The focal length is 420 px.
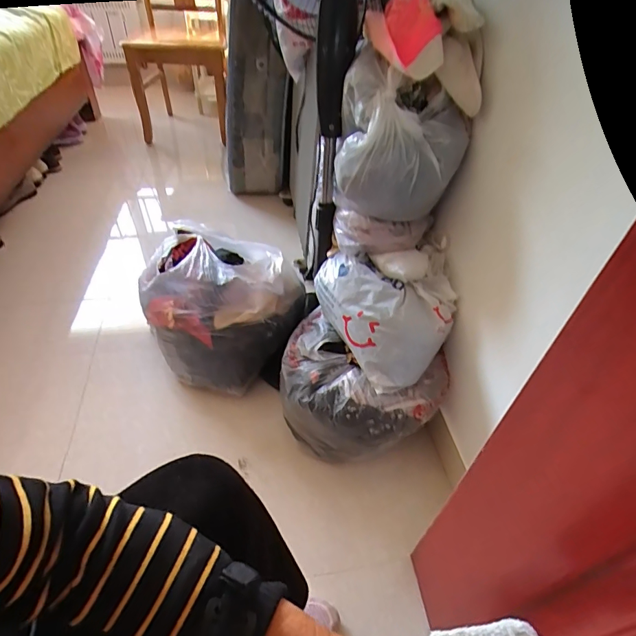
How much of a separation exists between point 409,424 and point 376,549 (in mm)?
236

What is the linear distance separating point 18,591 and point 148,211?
8.782ft

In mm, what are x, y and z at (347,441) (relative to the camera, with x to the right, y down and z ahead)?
(59, 242, 827)

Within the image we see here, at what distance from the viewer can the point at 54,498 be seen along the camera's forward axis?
299 millimetres

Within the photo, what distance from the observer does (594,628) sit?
34.5cm

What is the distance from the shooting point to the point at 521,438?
1.375ft

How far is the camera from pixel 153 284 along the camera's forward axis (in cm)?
93.1

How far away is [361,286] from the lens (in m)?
0.810

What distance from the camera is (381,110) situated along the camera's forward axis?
2.198 ft

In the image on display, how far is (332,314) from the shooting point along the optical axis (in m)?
0.842

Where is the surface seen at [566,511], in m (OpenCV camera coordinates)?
(0.216, 0.168, 0.365)

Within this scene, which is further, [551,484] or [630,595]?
[551,484]

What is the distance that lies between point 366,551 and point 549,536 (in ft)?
1.542

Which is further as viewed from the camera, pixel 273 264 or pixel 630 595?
pixel 273 264

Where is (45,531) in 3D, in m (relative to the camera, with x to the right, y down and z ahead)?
(-0.179, 0.140, 0.276)

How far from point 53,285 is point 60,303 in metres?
0.084

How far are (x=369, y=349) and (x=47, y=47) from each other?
157.8 cm

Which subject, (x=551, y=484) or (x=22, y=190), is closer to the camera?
(x=551, y=484)

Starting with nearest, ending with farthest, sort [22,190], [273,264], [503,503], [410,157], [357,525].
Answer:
[503,503] < [410,157] < [357,525] < [273,264] < [22,190]

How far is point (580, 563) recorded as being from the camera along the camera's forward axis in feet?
1.150

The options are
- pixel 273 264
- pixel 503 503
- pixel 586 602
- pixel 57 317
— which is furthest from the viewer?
pixel 57 317

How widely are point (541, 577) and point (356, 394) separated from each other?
1.425 ft

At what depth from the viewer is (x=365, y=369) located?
0.795 metres
